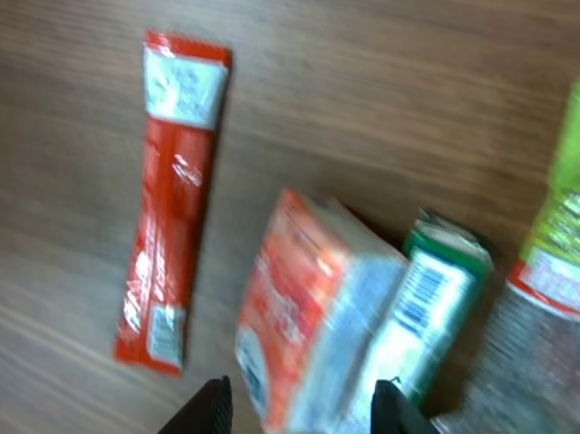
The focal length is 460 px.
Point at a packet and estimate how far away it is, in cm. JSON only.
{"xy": [187, 63], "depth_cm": 18.3}
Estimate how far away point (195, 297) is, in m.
0.215
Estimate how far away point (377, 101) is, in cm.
16.9
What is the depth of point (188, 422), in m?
0.072
